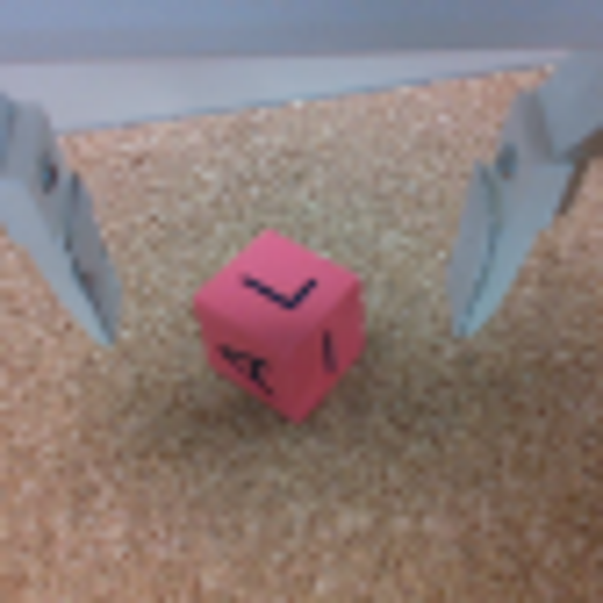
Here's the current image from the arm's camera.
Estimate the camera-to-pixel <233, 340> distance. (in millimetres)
Somewhere near 204 mm.
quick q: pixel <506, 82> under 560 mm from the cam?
Yep.
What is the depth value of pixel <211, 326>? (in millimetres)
Maybe 208 mm.
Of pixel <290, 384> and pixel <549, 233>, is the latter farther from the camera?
Yep.
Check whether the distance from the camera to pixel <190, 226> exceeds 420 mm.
Nope.
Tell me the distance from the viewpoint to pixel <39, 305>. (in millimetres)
About 254 mm from the camera.
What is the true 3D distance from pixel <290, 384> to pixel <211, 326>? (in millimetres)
Just about 27 mm.
